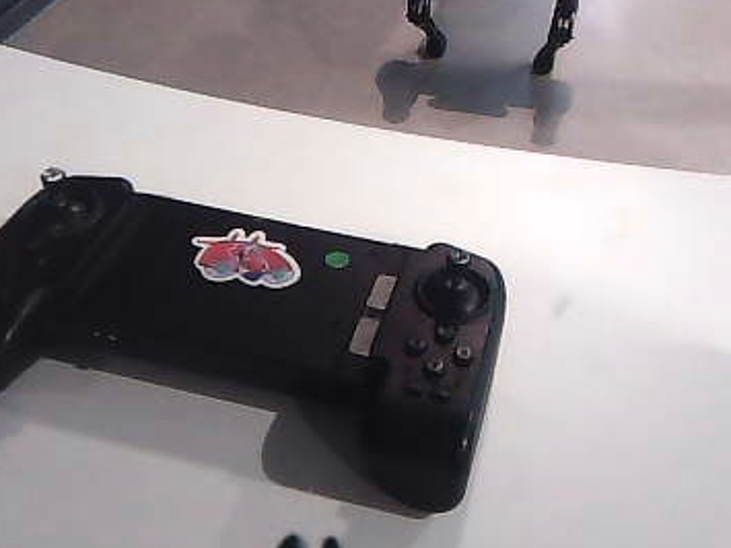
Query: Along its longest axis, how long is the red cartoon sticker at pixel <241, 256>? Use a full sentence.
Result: The physical length of the red cartoon sticker at pixel <241, 256> comes to roughly 4.1 cm.
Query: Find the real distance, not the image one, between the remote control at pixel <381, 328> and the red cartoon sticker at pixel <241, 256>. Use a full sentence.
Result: The 3D distance between the remote control at pixel <381, 328> and the red cartoon sticker at pixel <241, 256> comes to 7.5 cm.
